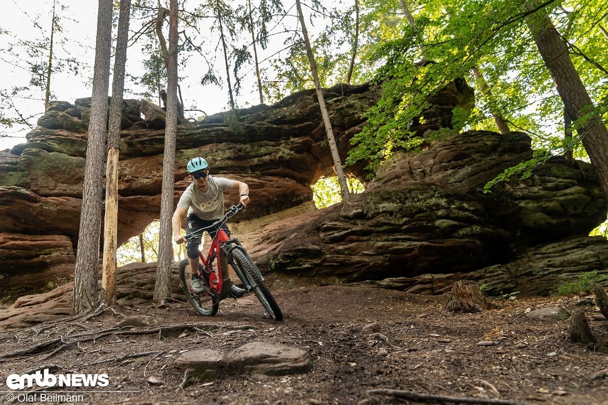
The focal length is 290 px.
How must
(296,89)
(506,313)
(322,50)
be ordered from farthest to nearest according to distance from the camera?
(296,89) → (322,50) → (506,313)

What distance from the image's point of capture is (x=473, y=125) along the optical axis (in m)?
10.8

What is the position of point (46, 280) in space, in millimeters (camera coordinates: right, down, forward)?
(-9840, 2981, 11227)

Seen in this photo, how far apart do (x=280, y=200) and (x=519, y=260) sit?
390 inches

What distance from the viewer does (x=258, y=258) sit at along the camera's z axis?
30.4ft

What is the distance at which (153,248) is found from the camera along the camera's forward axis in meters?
28.0

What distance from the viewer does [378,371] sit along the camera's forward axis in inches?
90.7

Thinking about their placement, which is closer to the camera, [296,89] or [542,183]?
[542,183]

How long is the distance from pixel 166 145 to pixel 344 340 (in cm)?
871

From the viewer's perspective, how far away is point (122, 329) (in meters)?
4.11

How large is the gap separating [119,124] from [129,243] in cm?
2395

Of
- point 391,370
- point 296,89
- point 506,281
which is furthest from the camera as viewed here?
point 296,89

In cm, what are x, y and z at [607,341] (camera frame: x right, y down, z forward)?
(254, 117, 246)

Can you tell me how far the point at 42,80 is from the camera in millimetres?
13289

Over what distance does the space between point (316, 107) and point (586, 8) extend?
9.77m

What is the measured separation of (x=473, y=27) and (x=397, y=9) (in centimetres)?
1322

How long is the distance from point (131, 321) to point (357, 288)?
4.91 m

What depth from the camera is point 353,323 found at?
173 inches

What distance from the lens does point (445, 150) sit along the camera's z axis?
418 inches

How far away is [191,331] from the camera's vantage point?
3793 mm

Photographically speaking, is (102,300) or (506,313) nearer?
(506,313)

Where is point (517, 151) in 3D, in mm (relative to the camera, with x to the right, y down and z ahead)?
(6999, -1691, 9664)
